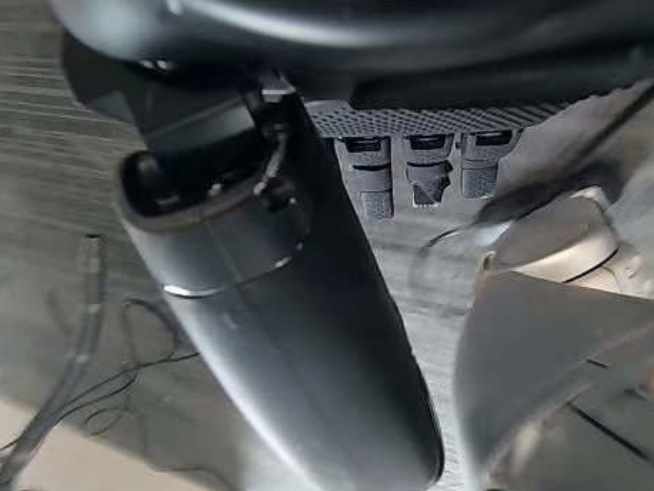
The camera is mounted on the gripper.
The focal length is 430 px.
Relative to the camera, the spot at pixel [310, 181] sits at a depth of 6.5 cm.
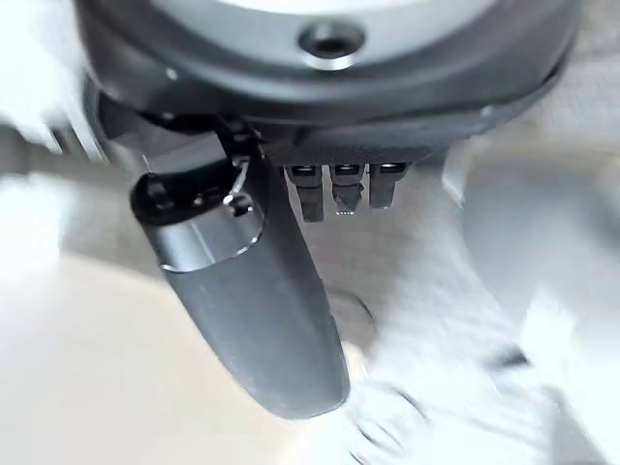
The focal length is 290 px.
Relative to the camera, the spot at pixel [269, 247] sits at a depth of 7.0 cm.
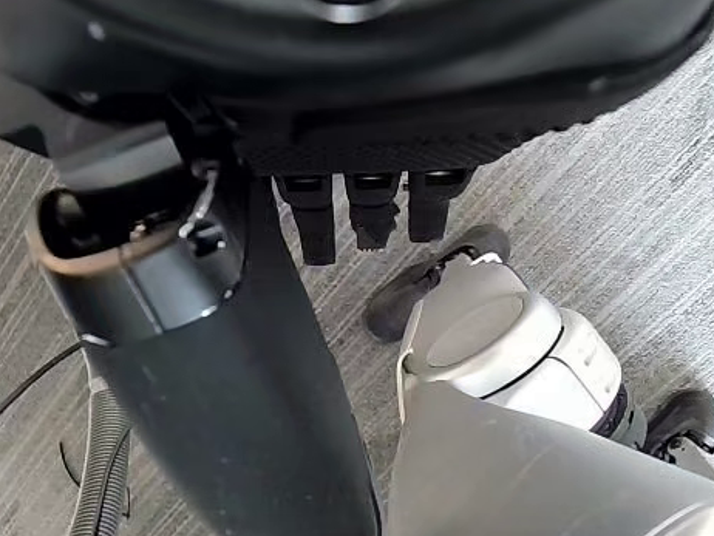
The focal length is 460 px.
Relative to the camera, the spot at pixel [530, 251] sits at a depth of 58.7 cm.
